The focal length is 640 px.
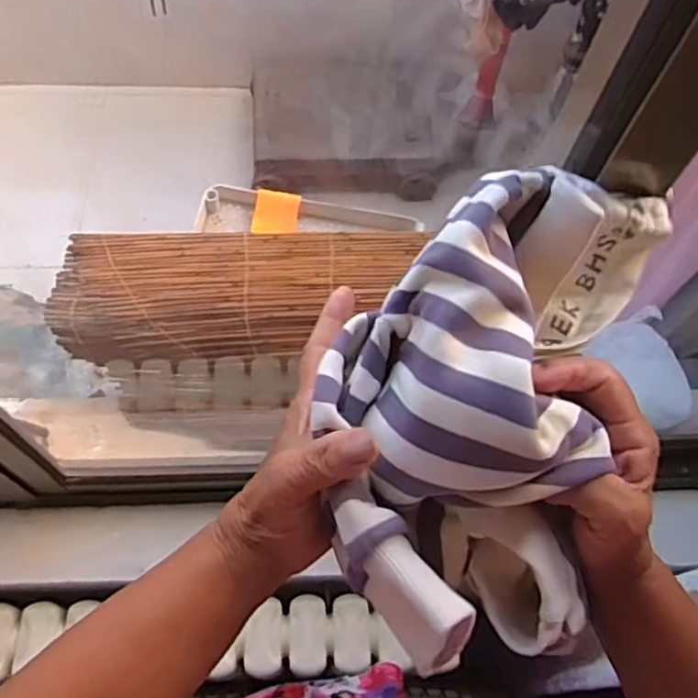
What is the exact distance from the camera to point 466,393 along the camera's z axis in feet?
0.940

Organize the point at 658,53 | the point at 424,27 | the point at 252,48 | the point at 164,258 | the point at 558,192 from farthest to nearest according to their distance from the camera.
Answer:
the point at 252,48
the point at 424,27
the point at 164,258
the point at 558,192
the point at 658,53

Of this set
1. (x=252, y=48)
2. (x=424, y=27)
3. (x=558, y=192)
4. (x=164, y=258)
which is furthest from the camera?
(x=252, y=48)

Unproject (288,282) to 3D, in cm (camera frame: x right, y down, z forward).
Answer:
(-8.2, -9.0, 85.8)

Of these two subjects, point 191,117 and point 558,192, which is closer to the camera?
point 558,192

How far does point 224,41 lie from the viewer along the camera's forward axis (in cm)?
233.3

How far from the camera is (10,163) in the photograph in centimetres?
236.6

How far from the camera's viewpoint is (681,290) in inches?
46.09

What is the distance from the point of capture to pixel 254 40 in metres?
2.351

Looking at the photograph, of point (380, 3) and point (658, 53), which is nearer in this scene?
point (658, 53)

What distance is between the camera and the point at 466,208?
320 mm

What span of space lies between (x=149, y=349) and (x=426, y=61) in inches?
63.03

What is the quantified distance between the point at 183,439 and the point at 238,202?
368 millimetres

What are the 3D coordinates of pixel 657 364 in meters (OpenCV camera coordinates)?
(0.464, 0.022, 0.986)

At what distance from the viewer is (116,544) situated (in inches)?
34.01

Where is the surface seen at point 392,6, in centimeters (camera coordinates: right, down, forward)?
(13.7, -108.8, 199.3)

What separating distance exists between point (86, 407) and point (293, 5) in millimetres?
1864

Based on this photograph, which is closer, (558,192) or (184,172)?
(558,192)

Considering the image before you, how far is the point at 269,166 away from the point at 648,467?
6.639 feet

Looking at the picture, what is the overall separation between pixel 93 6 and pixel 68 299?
1842mm

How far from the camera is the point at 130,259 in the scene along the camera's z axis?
0.884 metres

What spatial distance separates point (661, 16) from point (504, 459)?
0.203 metres

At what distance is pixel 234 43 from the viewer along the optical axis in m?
2.345
